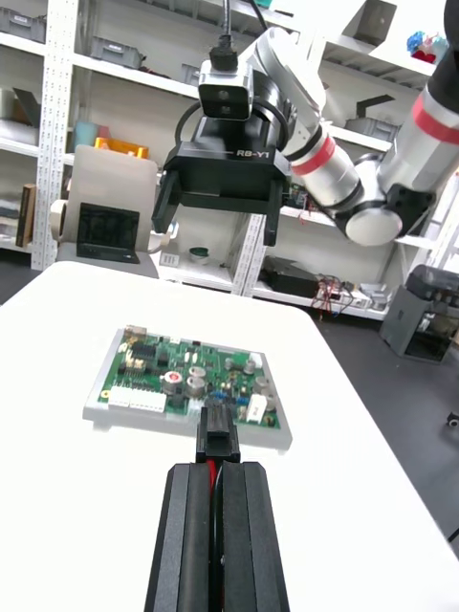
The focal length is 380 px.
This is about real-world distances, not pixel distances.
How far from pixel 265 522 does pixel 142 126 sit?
3036 mm

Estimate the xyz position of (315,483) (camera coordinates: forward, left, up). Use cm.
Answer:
(52.0, -12.4, -25.0)

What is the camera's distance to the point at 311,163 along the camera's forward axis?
0.496 metres

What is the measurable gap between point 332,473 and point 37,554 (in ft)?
1.264

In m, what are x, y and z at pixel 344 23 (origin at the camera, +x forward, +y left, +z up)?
(2.230, -0.712, 1.694)

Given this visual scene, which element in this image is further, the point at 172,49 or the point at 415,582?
the point at 172,49

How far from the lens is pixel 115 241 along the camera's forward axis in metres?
1.987

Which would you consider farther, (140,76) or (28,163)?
(28,163)

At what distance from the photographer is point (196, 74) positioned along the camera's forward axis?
89.98 inches

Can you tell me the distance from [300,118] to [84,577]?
537 mm

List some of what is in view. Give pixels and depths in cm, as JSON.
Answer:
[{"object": "board", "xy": [186, 377], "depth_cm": 40.7}]

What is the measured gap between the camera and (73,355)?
0.652 metres

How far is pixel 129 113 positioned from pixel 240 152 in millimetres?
2746

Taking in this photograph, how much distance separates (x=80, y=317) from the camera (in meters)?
0.775

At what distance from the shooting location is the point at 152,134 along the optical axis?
2757mm

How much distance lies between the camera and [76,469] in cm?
44.4

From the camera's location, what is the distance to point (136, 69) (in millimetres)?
2224

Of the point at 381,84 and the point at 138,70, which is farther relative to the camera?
the point at 381,84
